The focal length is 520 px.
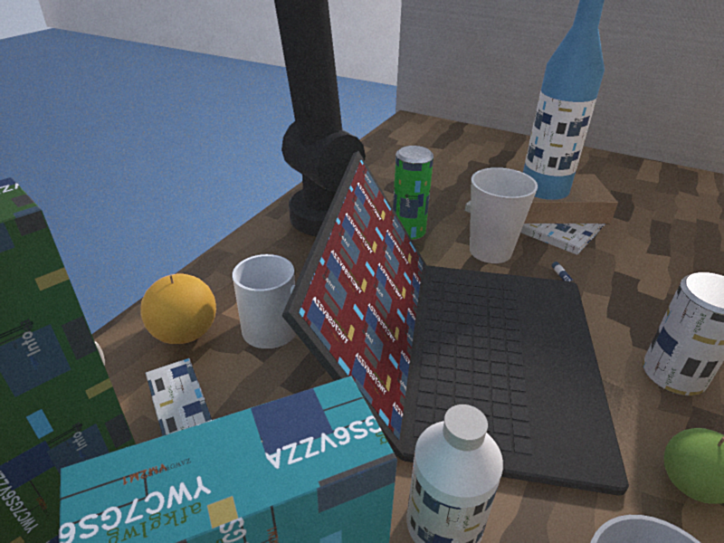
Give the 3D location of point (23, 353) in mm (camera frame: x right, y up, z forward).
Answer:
(-210, -51, 324)

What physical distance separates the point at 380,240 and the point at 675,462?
0.358 m

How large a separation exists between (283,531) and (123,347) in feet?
1.384

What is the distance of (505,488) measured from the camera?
1.561 feet

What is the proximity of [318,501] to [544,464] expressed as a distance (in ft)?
0.976

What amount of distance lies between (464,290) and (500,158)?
458 mm

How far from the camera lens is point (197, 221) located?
6.726 ft

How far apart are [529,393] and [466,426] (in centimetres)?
21.2

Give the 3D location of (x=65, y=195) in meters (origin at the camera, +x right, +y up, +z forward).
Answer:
(-1.243, 0.321, 2.200)

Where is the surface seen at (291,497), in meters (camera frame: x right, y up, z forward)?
(-0.034, -0.108, 0.251)

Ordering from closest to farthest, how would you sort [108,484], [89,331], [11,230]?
[108,484], [11,230], [89,331]

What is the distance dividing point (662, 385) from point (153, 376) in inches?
21.13

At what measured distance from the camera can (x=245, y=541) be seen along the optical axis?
255mm

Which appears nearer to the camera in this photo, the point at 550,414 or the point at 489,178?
the point at 550,414

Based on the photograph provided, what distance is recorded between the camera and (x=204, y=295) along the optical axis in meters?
0.593

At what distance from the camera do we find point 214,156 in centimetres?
252.9

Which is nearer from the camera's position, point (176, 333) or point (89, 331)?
point (89, 331)

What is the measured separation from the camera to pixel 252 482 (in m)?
0.257

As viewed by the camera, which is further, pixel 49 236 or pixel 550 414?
pixel 550 414

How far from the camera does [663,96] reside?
3.222 feet

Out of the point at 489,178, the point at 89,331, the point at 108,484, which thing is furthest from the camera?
the point at 489,178

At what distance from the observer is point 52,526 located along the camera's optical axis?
40.2 centimetres

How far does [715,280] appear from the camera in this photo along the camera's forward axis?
1.736ft
